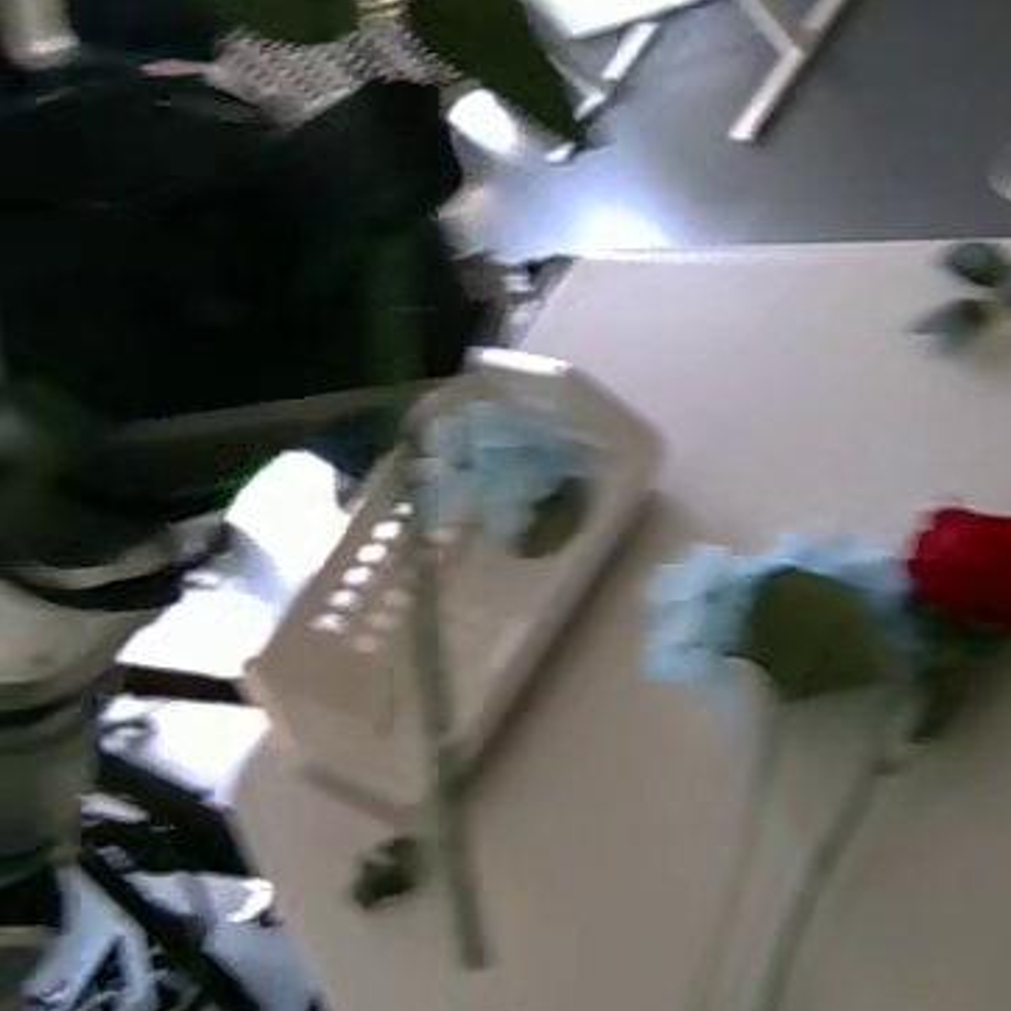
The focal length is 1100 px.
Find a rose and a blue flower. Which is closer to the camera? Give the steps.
Rose: at (976, 573), depth ≈ 54.3 cm
Blue flower: at (501, 467), depth ≈ 91.1 cm
Comparison: 54.3 < 91.1
Closer to the camera: rose
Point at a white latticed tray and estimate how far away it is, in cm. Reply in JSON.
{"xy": [342, 674], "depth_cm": 100.8}
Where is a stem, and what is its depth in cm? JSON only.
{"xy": [842, 833], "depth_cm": 58.7}
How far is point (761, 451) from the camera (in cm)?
81.3
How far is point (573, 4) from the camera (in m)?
3.847
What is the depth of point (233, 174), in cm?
23.4
